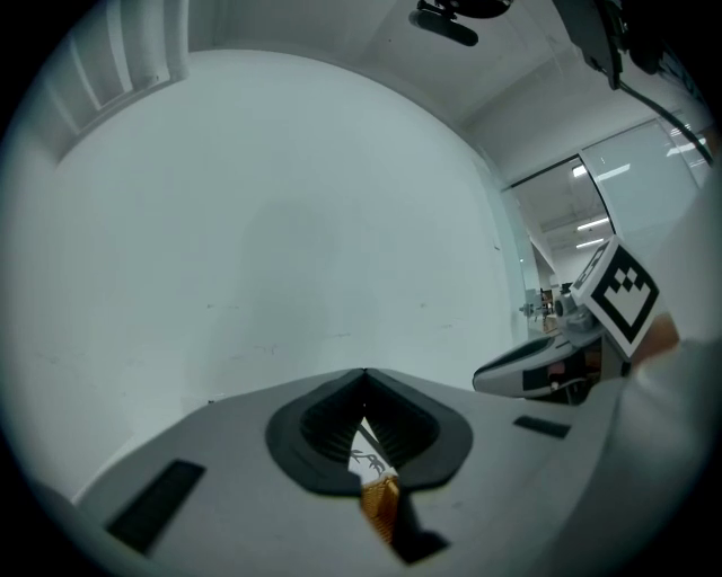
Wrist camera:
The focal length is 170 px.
1. camera to the point at (507,342) distance pls
Report lengths in centimeters.
77.9 cm
2. What's the camera depth reading for the point at (414,161) (centimeters)?
63.5 cm
3. Find the distance between the point at (421,363) and the camera. Report lengths in centimeters.
47.2 cm
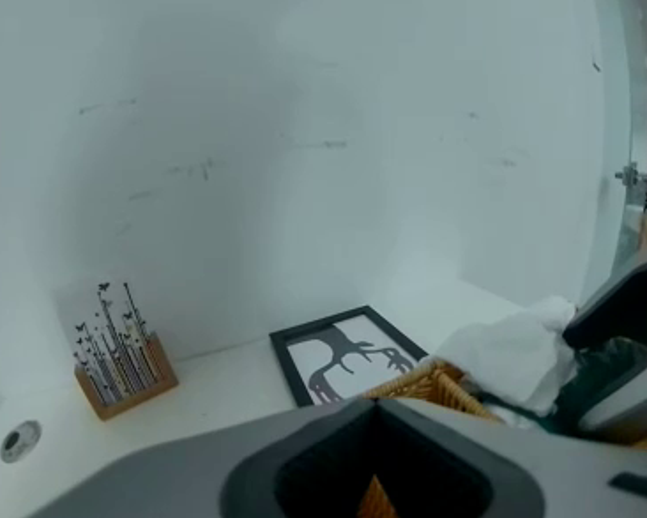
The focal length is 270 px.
4. camera to the point at (407,274) distance pls
Report lengths in centimeters.
41.9 cm
5. What's the camera depth reading for the point at (464,363) (centimeters)?
14.6 cm
6. Find the distance between the point at (395,388) and the camera. Report lengths in centimeters.
14.5 cm
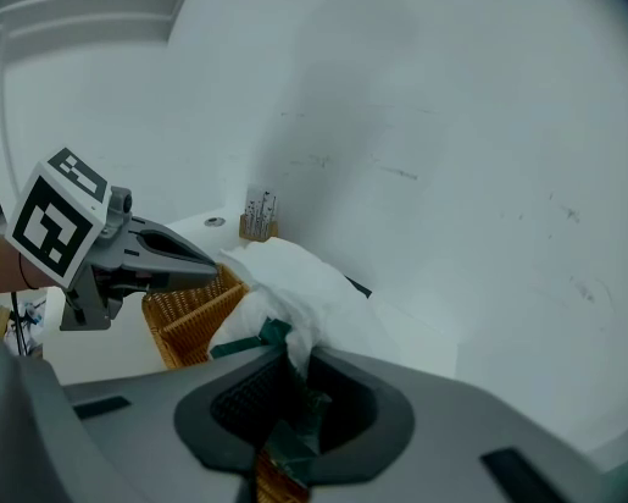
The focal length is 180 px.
7. camera to the point at (170,209) distance pls
Report lengths in centimeters.
68.7 cm
8. What's the camera depth reading for the point at (215,149) (centimeters)?
54.1 cm
9. Find the distance between the point at (257,360) and the camera. Report lengths in centimeters.
7.8 cm
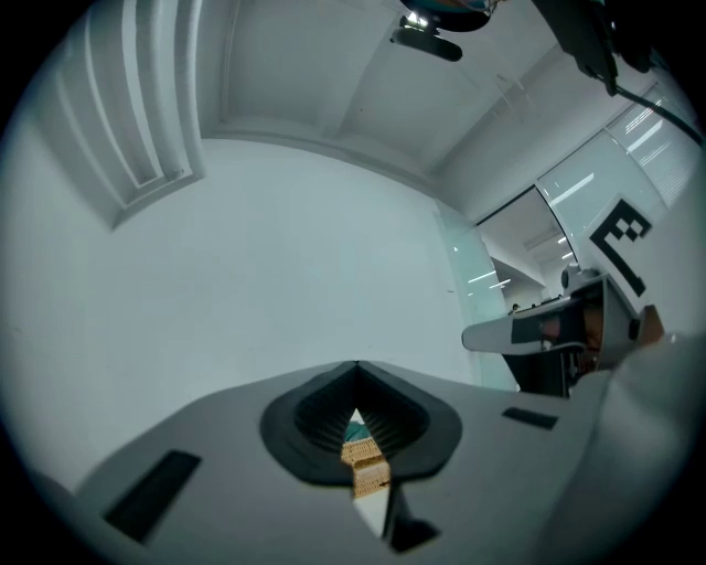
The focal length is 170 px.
10. camera to the point at (207,265) distance pls
Report lengths in centimeters.
58.7 cm
11. What's the camera depth reading for the point at (368,188) (centimeters)?
121.0 cm
12. Find the distance between the point at (457,181) and the camera. Report lengths in centimeters.
215.0 cm
